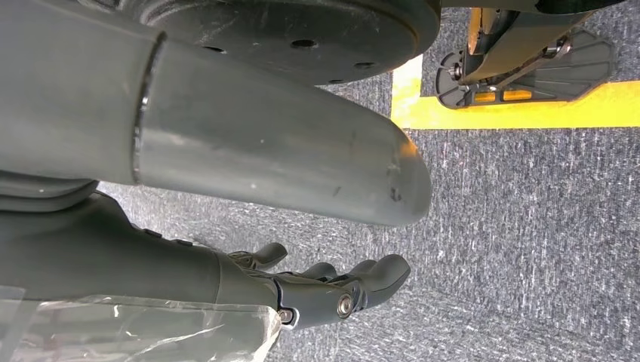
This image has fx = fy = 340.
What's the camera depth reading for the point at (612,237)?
15.5in
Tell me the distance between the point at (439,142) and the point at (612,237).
9.5in
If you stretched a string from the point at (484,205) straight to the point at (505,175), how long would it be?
2.0in
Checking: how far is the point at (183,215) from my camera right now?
37.0in
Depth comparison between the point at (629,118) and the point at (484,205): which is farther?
The point at (484,205)
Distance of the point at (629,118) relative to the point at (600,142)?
1.4in
